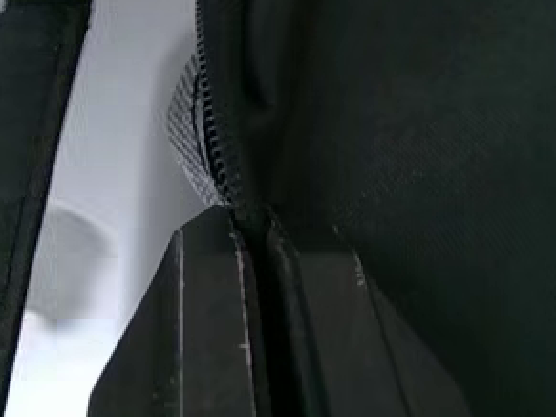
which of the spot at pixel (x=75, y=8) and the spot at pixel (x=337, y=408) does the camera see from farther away The spot at pixel (x=75, y=8)
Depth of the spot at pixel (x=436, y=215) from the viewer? 4.2 inches
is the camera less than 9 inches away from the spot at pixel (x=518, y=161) Yes
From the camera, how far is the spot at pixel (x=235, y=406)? 2.5 inches
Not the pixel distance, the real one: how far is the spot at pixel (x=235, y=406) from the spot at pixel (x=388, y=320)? 0.7 inches
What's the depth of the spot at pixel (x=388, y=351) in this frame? 2.8 inches
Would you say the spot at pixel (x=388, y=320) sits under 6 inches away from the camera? Yes
